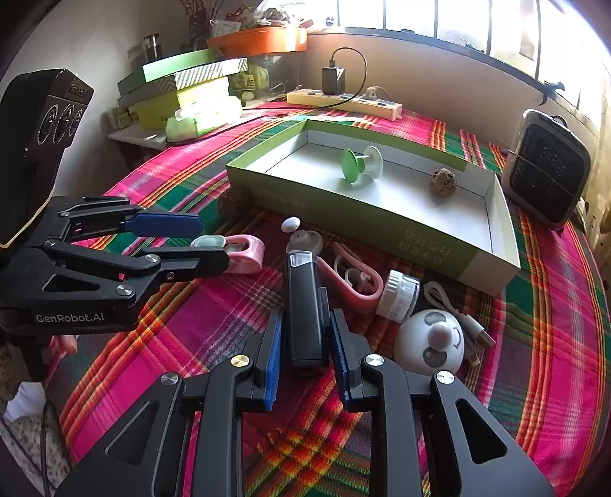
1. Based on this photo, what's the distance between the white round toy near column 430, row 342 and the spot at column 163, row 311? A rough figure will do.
16 cm
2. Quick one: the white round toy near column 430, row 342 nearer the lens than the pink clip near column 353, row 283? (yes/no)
Yes
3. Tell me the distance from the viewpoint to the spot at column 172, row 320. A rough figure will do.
13 cm
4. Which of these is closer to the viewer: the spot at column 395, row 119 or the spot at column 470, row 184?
The spot at column 470, row 184
